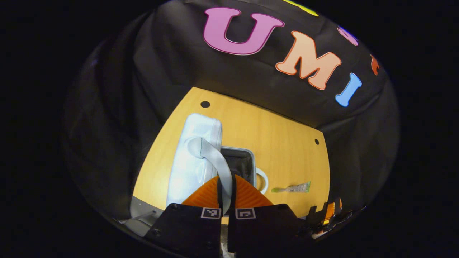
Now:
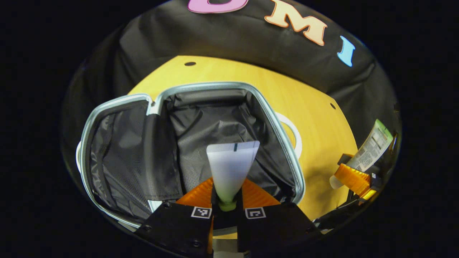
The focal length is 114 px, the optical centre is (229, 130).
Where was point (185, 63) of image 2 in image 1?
[201, 103]
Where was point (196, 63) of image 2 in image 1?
[210, 103]
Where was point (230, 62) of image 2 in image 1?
[237, 103]
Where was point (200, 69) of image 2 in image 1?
[214, 112]
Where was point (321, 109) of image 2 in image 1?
[303, 146]
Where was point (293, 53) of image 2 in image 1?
[291, 99]
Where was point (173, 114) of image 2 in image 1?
hidden
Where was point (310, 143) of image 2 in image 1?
[281, 176]
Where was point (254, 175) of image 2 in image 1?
hidden
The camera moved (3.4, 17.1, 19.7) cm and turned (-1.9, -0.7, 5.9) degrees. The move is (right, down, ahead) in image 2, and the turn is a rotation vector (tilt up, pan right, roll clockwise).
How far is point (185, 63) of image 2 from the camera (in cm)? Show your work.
Match in image 1: (201, 103)
Lens distortion: too large to triangulate
Depth by eye ≈ 42.7 cm
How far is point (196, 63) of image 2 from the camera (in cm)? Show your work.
Match in image 1: (210, 103)
Lens distortion: too large to triangulate
Depth by eye ≈ 44.0 cm
